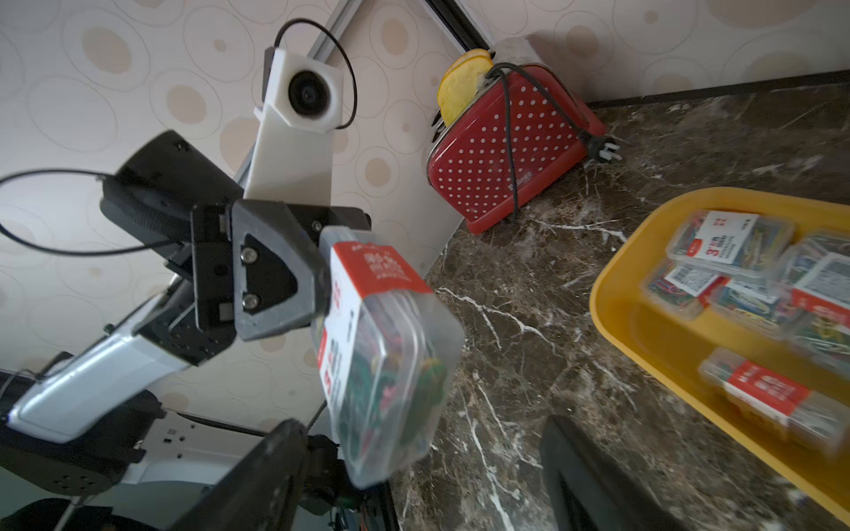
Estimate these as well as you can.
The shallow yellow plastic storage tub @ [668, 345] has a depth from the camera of 0.29 metres.
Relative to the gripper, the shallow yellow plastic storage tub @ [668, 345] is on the right.
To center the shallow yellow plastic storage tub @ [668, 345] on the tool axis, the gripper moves 0.24 metres right and 0.11 metres down.
